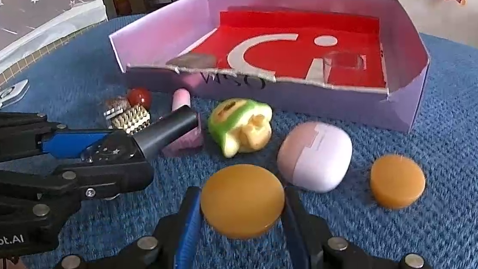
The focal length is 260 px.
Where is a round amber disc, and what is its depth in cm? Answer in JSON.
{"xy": [243, 201], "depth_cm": 11.1}
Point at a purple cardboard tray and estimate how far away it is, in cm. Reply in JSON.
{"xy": [405, 104], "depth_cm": 17.2}
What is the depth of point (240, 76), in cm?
21.0
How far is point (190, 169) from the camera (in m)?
0.188
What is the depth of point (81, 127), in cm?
24.7
